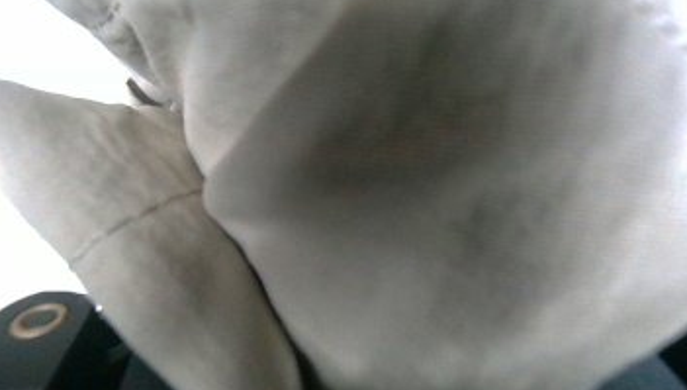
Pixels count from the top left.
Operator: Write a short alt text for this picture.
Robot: Close-up of beige fabric with folds and a seam, filling most of the view.
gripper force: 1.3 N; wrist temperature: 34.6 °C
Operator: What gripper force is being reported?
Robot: The reported gripper force is 1.3 N.
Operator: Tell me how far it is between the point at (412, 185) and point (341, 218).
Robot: 0.011m or so.
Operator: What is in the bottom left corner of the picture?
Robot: It is a dark part with a round, tan-coloured ring on it.
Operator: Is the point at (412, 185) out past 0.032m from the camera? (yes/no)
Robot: yes
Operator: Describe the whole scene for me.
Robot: Pale beige or grey fabric fills most of the view, with a deep fold running down it and a stitched seam on the left. The background at the upper left is bright white, and dark parts show at the lower corners.
